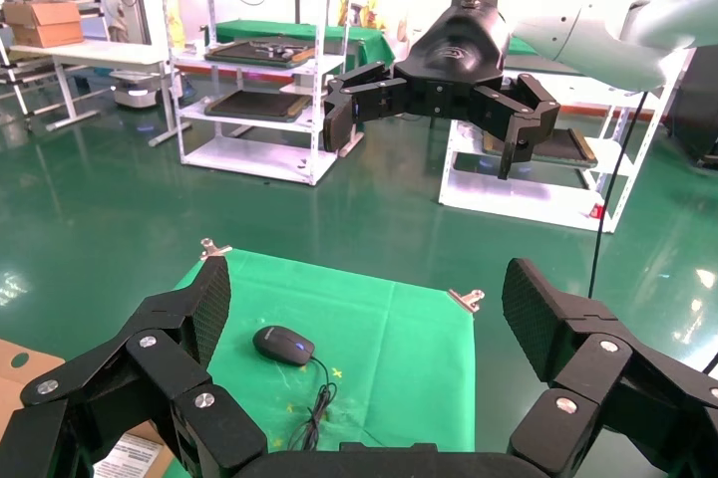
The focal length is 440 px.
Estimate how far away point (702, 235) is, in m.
2.388
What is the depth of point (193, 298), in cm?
12.8
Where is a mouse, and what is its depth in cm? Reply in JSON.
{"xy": [281, 346], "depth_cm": 70.8}
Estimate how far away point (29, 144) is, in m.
3.033
